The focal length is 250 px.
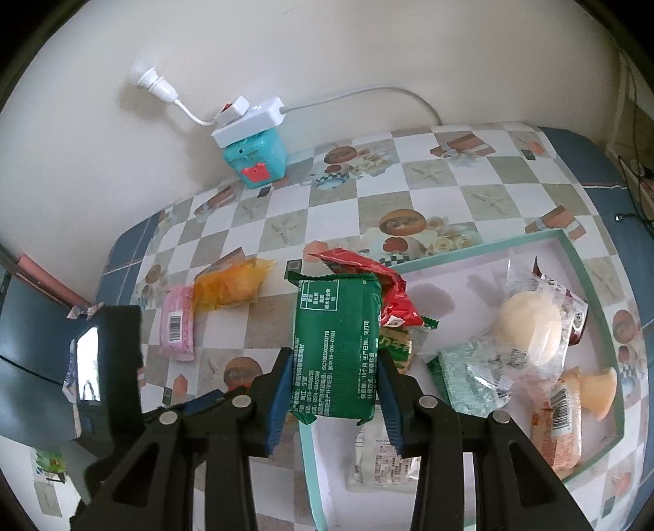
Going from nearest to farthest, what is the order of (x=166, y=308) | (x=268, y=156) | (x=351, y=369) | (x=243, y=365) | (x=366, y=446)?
1. (x=351, y=369)
2. (x=366, y=446)
3. (x=243, y=365)
4. (x=166, y=308)
5. (x=268, y=156)

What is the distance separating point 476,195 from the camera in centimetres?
25.4

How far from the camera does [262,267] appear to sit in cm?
26.8

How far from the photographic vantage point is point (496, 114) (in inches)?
11.37

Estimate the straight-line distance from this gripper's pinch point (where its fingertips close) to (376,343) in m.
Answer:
0.031

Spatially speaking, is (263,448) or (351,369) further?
(351,369)

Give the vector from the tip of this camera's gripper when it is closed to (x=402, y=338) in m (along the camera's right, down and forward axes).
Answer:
(0.054, 0.003, 0.061)

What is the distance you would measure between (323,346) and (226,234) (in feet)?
1.010

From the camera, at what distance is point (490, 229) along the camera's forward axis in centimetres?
23.0

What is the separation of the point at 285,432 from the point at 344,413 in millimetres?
142

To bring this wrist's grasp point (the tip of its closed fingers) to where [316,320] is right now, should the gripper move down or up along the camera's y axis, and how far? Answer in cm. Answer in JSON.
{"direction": "up", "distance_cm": 2.2}

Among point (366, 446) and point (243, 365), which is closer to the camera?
point (366, 446)

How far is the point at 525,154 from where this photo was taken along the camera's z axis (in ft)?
0.841

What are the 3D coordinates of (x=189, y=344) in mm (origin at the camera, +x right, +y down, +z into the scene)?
(-172, 69, 265)

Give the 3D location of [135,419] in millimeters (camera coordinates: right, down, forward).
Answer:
(-98, 65, 83)

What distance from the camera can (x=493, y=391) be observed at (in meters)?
0.146

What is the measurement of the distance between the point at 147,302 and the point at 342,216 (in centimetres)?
35.8

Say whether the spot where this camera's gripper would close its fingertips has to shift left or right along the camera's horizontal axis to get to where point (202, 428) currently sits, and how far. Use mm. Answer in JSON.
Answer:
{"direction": "left", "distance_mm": 43}

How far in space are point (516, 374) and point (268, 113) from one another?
0.383 meters

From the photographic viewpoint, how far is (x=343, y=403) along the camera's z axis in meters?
0.101

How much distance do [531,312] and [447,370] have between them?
2.95 inches

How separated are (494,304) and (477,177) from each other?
0.585 ft

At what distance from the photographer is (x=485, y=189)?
0.253 m

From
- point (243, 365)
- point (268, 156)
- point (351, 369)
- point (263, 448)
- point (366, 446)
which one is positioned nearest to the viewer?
point (263, 448)

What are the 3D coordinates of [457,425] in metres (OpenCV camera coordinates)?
(0.038, 0.042, 0.062)

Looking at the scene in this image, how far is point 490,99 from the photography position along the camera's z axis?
26.6cm
